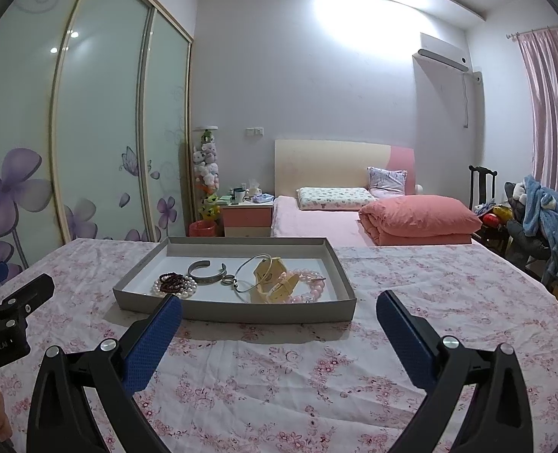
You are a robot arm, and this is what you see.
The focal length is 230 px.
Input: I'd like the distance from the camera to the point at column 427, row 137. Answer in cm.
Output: Maybe 206 cm.
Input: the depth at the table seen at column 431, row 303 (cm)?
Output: Roughly 28 cm from the viewpoint.
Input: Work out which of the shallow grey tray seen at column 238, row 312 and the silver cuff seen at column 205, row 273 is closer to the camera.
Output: The shallow grey tray, I think.
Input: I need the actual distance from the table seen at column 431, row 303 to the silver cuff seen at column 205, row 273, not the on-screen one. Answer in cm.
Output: Somewhere around 36 cm.
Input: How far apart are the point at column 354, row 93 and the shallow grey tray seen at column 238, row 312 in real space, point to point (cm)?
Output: Just about 237 cm.
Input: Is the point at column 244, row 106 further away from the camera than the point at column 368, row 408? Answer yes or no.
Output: yes
